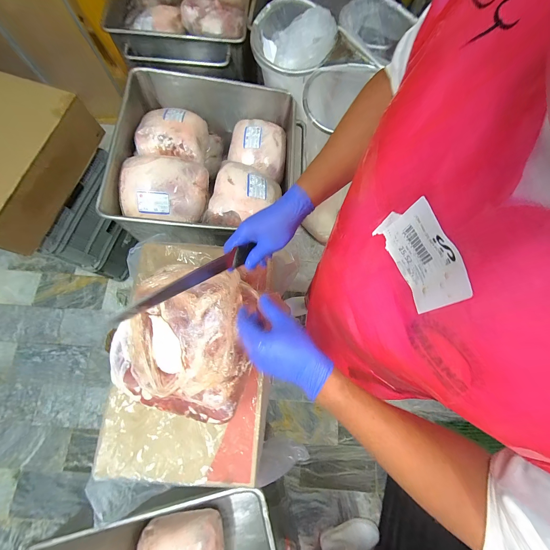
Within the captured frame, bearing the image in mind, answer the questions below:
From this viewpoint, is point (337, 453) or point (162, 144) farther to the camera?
point (337, 453)

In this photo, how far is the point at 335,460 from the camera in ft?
4.107

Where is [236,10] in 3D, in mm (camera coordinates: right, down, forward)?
(-182, -1248, 1128)

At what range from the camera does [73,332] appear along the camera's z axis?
130.6 centimetres

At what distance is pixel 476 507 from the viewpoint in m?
0.234

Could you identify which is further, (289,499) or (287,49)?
(289,499)

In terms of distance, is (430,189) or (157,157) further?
(157,157)

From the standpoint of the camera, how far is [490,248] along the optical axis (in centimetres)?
14.1

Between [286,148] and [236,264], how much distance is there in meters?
0.838

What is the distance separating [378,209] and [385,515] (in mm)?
1610

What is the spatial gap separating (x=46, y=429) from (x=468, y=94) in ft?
5.975

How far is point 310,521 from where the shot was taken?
3.827 feet

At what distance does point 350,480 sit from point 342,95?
1803mm

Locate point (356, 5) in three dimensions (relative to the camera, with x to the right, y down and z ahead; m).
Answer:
(0.302, -0.998, 0.887)

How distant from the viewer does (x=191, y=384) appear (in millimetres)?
466

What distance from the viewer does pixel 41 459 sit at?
1.135 meters

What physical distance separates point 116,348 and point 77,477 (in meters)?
1.180

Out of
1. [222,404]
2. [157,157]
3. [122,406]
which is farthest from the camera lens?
[157,157]

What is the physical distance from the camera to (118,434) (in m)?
0.571

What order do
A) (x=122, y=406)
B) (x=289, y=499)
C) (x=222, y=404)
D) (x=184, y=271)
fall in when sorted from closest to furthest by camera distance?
(x=222, y=404) < (x=184, y=271) < (x=122, y=406) < (x=289, y=499)

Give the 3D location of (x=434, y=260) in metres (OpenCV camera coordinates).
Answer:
(0.120, -0.011, 0.181)

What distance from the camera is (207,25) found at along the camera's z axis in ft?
3.529

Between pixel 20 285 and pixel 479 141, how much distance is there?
1984 mm
